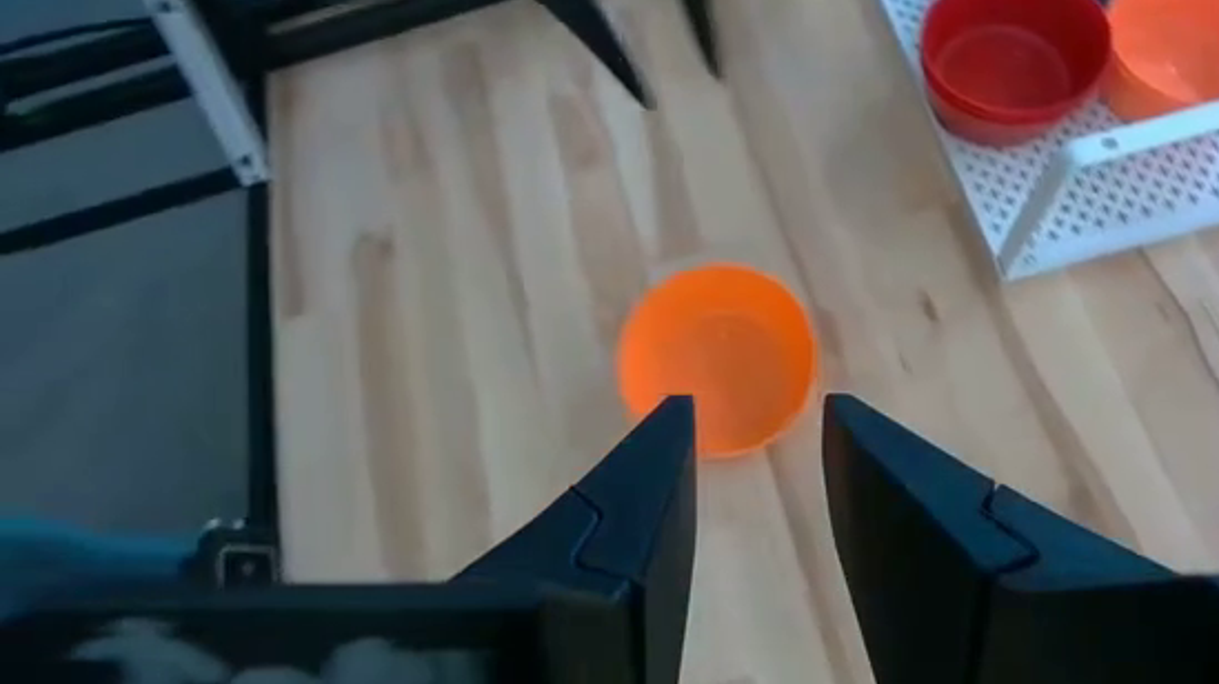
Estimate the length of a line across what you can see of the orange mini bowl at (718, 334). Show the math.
Actual size ≈ 12.3 cm
Edges: (637, 307), (804, 407)
Size in the image = sqrt((804 - 637)^2 + (407 - 307)^2) = 195 px
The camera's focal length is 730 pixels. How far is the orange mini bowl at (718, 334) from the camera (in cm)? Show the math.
Distance from the camera = focal length * actual size / size in the image = 730 * 12.3 / 195 = 46.0 cm
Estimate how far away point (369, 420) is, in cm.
48.7
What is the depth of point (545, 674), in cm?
3.5
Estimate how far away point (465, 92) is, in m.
0.581
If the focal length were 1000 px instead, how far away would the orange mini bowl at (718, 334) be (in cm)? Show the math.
Distance from the camera = focal length * actual size / size in the image = 1000 * 12.3 / 195 = 63.1 cm
